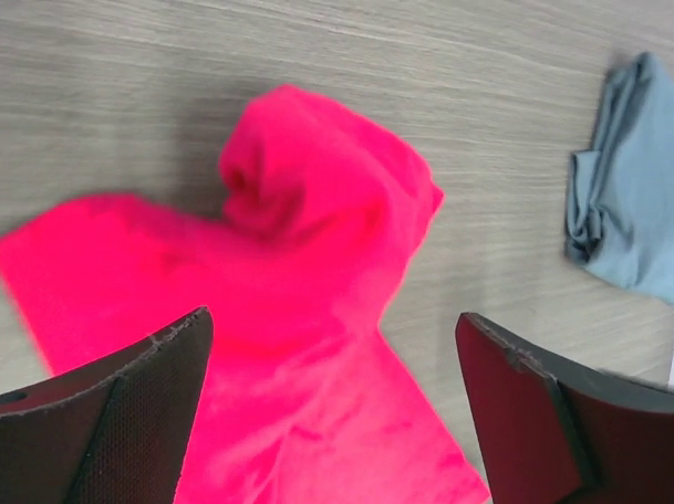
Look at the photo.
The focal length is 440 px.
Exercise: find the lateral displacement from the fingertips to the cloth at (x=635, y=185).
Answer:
Probably 301mm right.
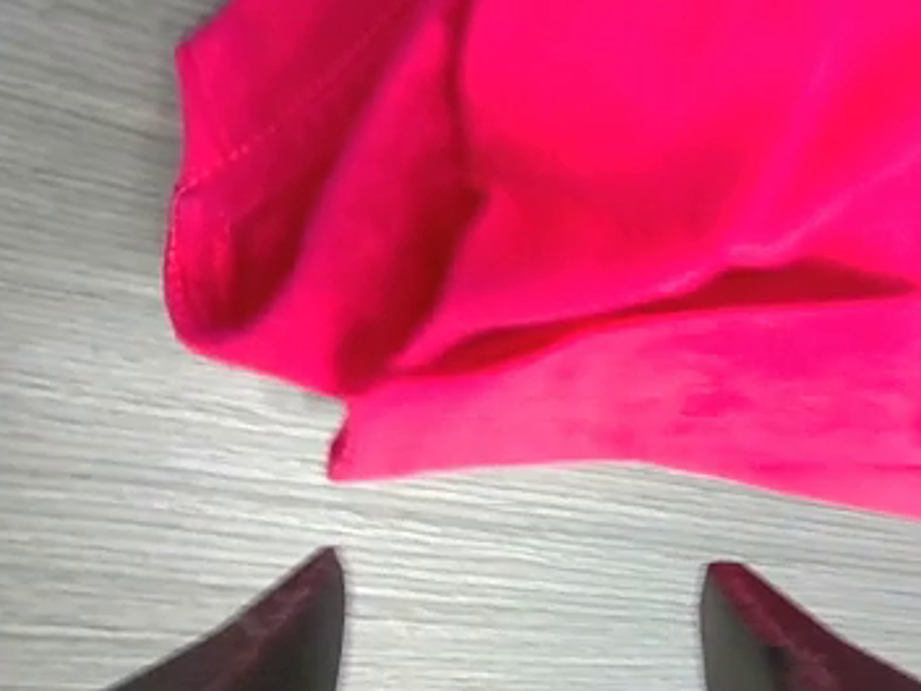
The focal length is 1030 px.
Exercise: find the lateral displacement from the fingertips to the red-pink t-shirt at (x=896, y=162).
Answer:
Probably 69mm right.
